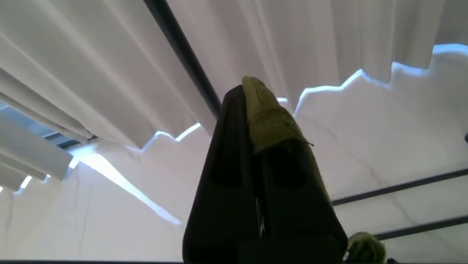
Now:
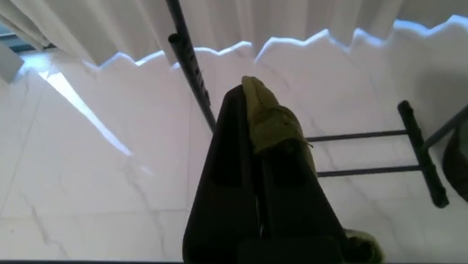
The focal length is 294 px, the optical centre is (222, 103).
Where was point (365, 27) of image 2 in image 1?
[402, 59]
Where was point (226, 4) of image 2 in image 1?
[254, 68]
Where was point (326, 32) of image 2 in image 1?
[361, 72]
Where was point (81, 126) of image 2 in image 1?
[133, 213]
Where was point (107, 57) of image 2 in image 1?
[148, 138]
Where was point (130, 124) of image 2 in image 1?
[180, 204]
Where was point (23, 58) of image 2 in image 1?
[71, 152]
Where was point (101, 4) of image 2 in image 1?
[136, 93]
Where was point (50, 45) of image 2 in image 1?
[94, 137]
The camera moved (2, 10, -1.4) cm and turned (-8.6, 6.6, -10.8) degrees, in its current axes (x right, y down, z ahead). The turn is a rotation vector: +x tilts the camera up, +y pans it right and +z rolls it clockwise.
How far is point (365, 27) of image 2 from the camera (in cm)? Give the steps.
In image 1: (402, 59)
Lens distortion: small
Without the rotation = (402, 59) rotated by (8.6, -6.6, 10.8) degrees = (371, 48)
Disparity in y = 48 - 27 = 21 px
Pixels from centre = 48 - 103 = -55 px
Depth = (focal length × move down - pixels from centre × move ahead) / disparity = (294 × 10 - (-55) × (-1.4)) / 21 = (2940 - 77) / 21 = 2863 / 21 = 136.3 cm
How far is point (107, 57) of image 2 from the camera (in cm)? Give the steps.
In image 1: (148, 138)
Lens distortion: small
Without the rotation = (148, 138) rotated by (8.6, -6.6, 10.8) degrees = (110, 76)
Disparity in y = 76 - 57 = 19 px
Pixels from centre = 76 - 103 = -27 px
Depth = (focal length × move down - pixels from centre × move ahead) / disparity = (294 × 10 - (-27) × (-1.4)) / 19 = (2940 - 37.8) / 19 = 2902.2 / 19 = 152.7 cm
